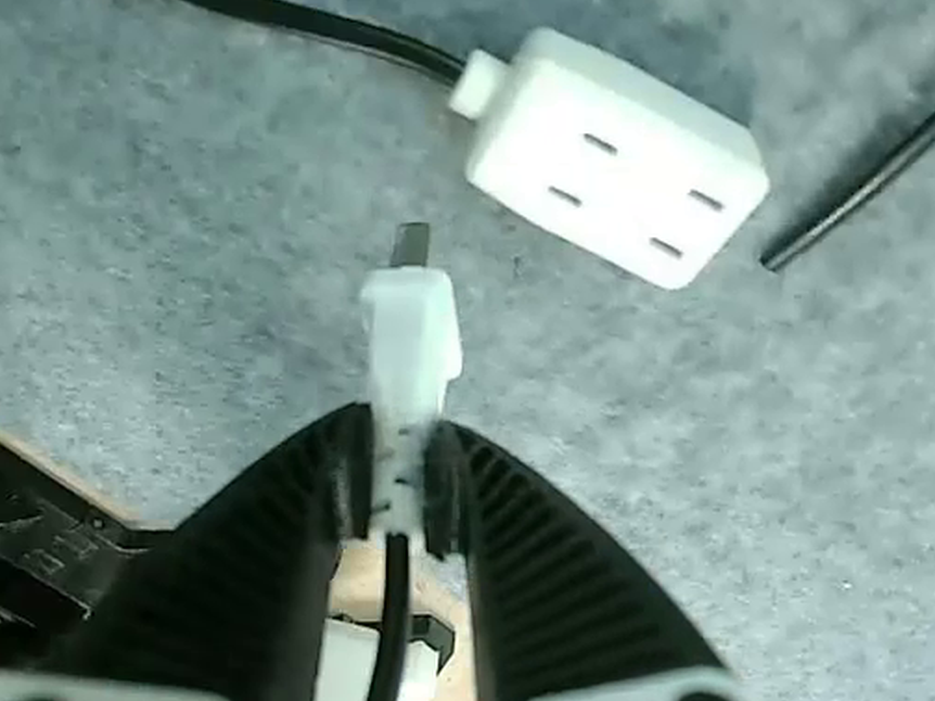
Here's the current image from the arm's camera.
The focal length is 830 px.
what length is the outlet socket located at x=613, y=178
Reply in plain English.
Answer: I'd guess 2.2 inches.
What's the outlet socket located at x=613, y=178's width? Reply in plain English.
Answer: My estimate is 1.3 inches.
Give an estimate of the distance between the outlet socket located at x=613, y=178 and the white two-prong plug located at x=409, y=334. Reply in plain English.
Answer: Best guess: 1.8 inches.
